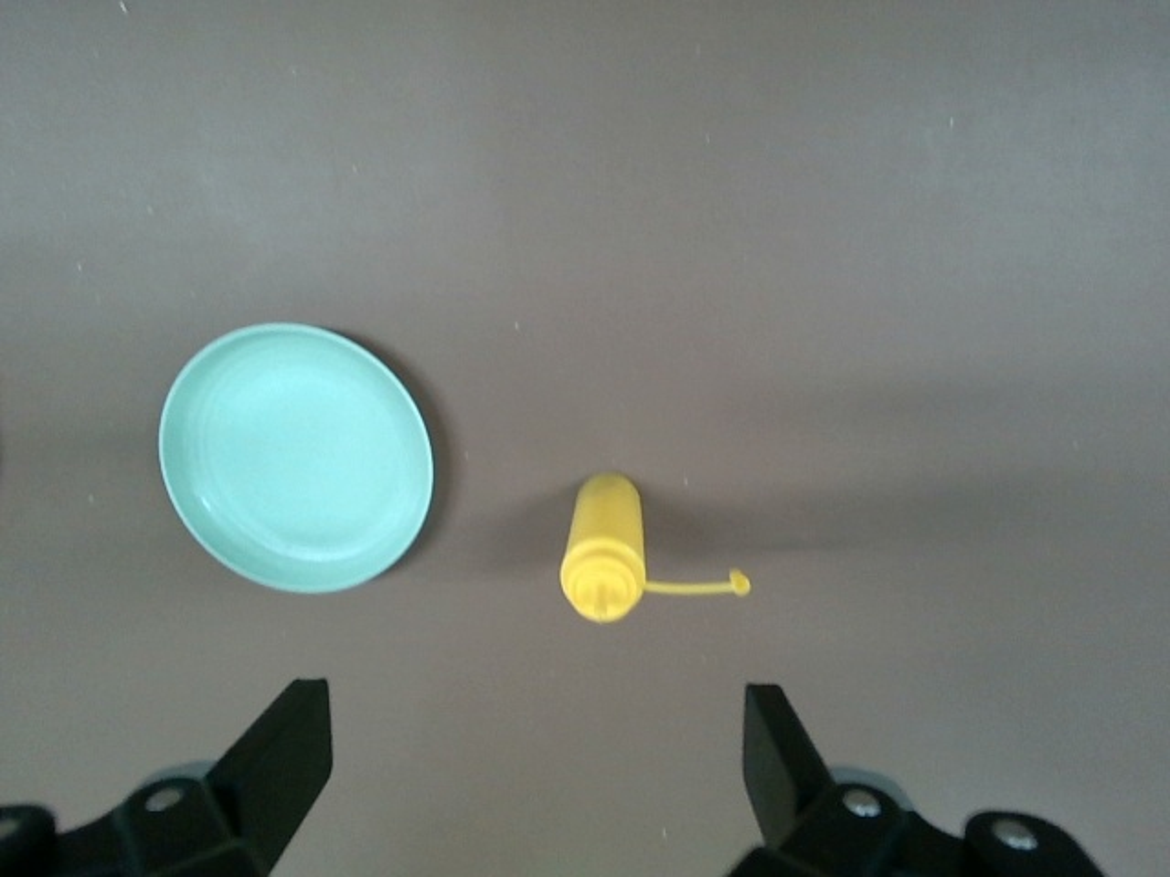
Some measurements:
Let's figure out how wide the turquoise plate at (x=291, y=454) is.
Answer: about 7.9 inches
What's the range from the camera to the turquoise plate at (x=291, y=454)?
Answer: about 20.6 inches
